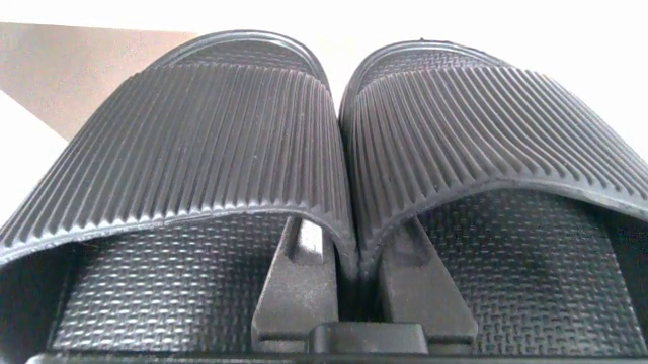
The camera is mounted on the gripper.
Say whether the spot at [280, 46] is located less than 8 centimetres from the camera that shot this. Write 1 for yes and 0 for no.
0

